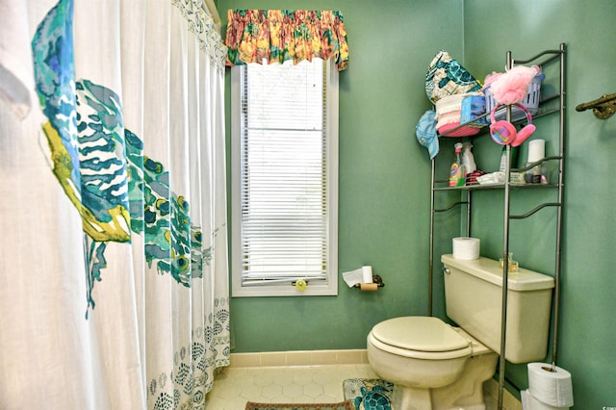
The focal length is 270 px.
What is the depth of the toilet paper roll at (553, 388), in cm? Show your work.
Endpoints: (528, 385), (572, 386)
Real span ≈ 16.4 cm
Span in the image = sqrt((572 - 528)^2 + (386 - 385)^2) = 44 px
Distance = focal length * real span / span in the image = 270 * 16.4 / 44 = 100.6 cm
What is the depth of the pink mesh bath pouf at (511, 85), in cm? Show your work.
Endpoints: (490, 93), (539, 71)
Real span ≈ 20.8 cm
Span in the image = sqrt((539 - 490)^2 + (93 - 71)^2) = 54 px
Distance = focal length * real span / span in the image = 270 * 20.8 / 54 = 104.0 cm
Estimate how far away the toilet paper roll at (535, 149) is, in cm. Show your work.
Endpoints: (536, 138), (536, 162)
Real span ≈ 10.0 cm
Span in the image = 162 - 138 = 24 px
Distance = focal length * real span / span in the image = 270 * 10.0 / 24 = 112.5 cm
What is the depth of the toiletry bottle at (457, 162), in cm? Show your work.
Endpoints: (459, 142), (456, 186)
Real span ≈ 27.2 cm
Span in the image = sqrt((459 - 456)^2 + (186 - 142)^2) = 44 px
Distance = focal length * real span / span in the image = 270 * 27.2 / 44 = 166.9 cm
